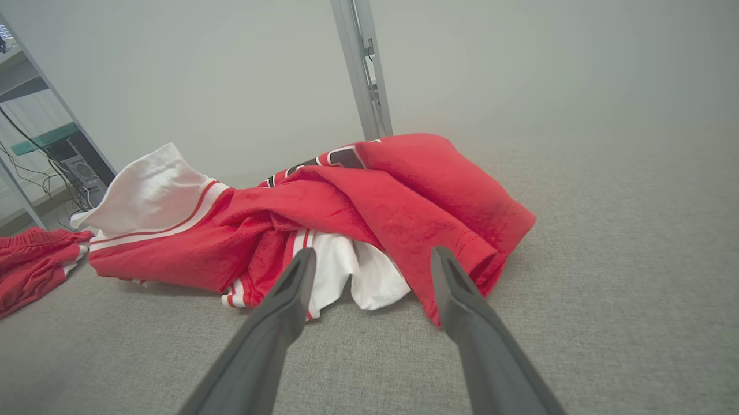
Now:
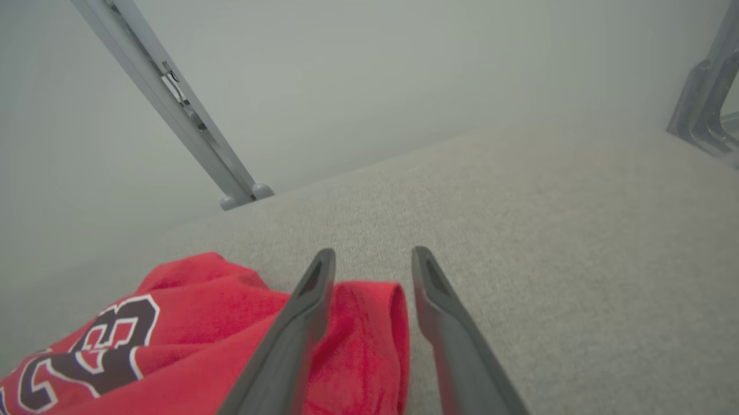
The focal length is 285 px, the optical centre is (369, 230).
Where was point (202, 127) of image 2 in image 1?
[373, 97]
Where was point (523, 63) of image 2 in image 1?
[680, 88]
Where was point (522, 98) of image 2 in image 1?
[671, 122]
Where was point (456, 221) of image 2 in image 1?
[623, 163]
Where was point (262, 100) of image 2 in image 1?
[429, 83]
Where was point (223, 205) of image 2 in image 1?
hidden
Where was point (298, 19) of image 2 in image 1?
[483, 20]
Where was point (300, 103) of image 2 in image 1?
[458, 90]
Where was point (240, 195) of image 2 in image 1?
hidden
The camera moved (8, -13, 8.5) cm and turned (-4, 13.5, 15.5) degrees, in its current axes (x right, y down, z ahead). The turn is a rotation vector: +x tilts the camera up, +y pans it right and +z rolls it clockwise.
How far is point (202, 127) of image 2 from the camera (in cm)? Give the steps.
In image 1: (373, 97)
Lens distortion: small
With the camera's turn undone = (373, 97) rotated by (4, -13.5, -15.5) degrees = (263, 80)
Shift in x = 263 − 202 = 61 px
Pixels from centre = 263 − 369 = -106 px
Depth = (focal length × move right − pixels from centre × move ahead) / shift = (285 × 8 − (-106) × 8.5) / 61 = (2280 − (-901)) / 61 = 3181 / 61 = 52.1 cm
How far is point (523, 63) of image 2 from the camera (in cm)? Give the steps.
In image 1: (680, 88)
Lens distortion: too large to triangulate
Depth by eye ≈ 48.4 cm
